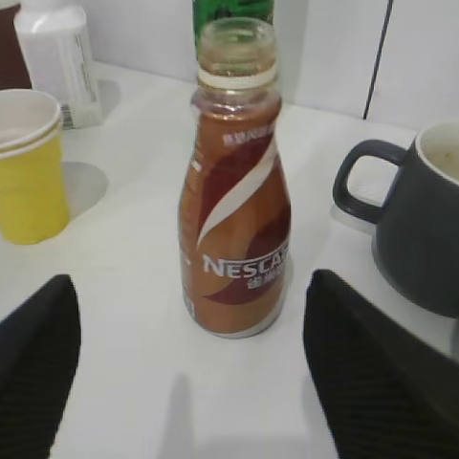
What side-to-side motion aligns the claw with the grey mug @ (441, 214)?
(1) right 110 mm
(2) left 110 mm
1
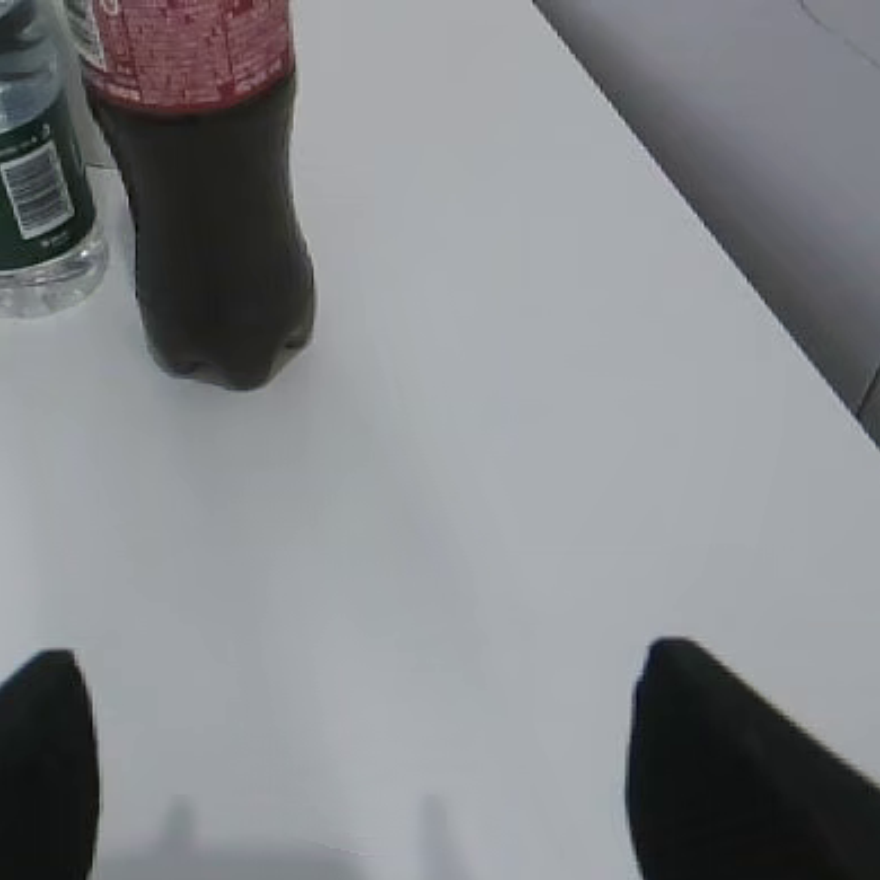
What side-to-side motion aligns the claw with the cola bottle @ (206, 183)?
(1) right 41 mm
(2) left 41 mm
2
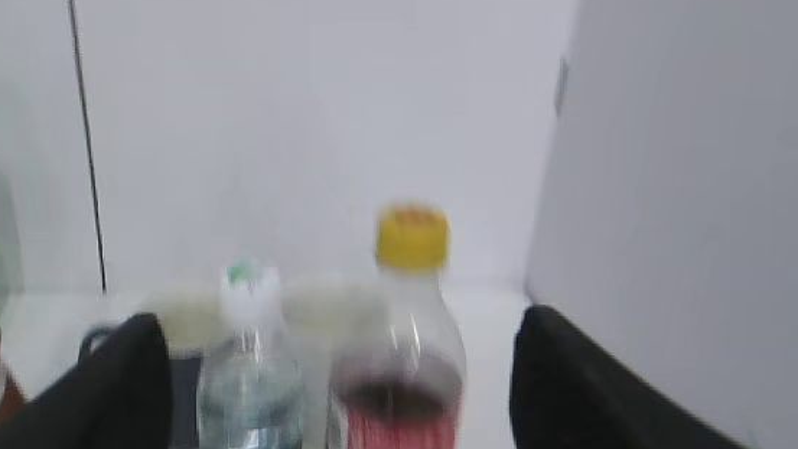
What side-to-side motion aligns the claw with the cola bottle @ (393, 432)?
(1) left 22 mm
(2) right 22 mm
2
